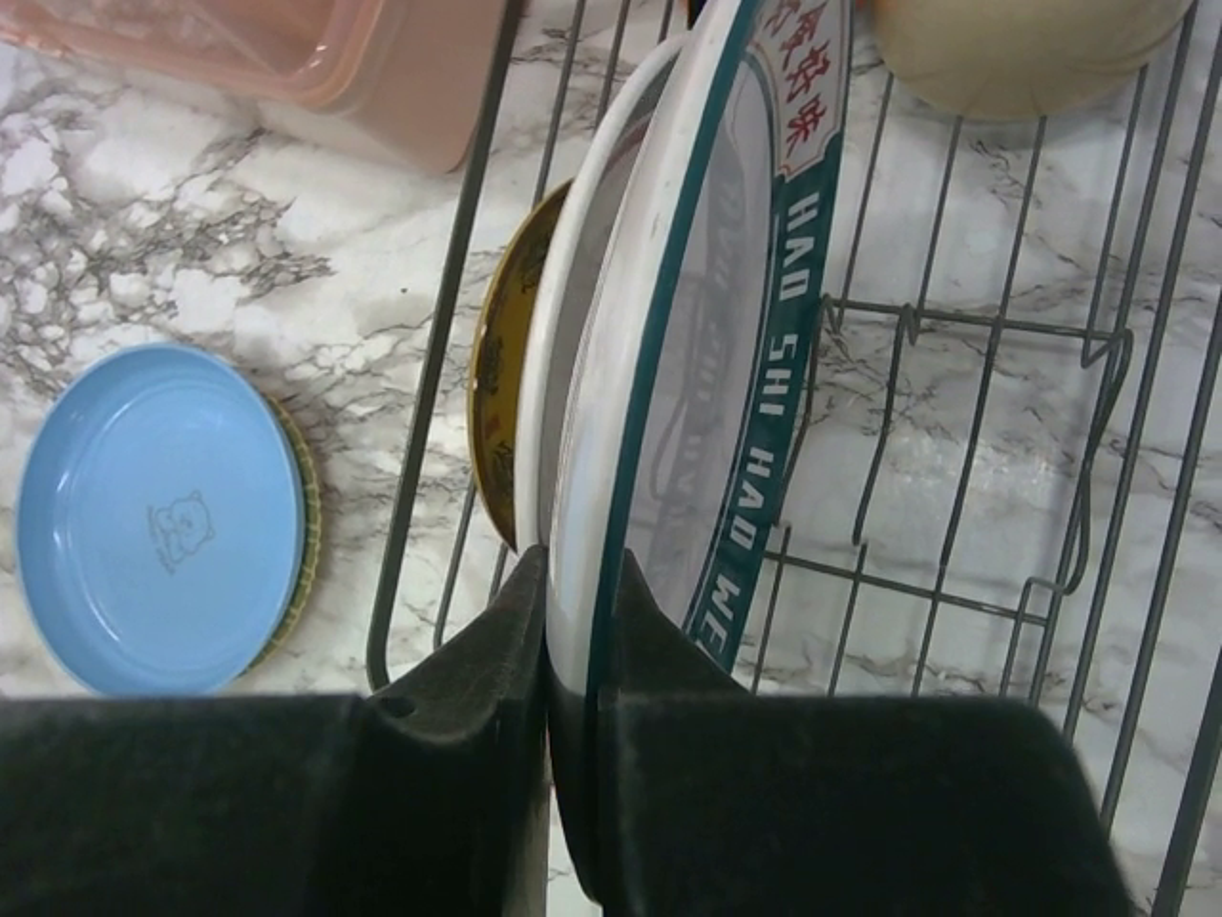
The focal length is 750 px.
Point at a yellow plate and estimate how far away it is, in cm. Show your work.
Position in the image: (497, 363)
Edge pixels: (484, 506), (530, 213)
Apparent size = √((530 - 484)² + (506 - 213)²) = 297 px
Real size ≈ 9.4 cm
Distance = focal length × real size / apparent size = 750 × 9.4 / 297 = 23.7 cm
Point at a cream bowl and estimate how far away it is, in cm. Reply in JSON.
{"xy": [1022, 48], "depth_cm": 25.7}
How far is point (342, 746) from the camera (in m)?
0.037
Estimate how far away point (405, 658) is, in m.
0.397
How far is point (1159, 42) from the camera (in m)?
0.267
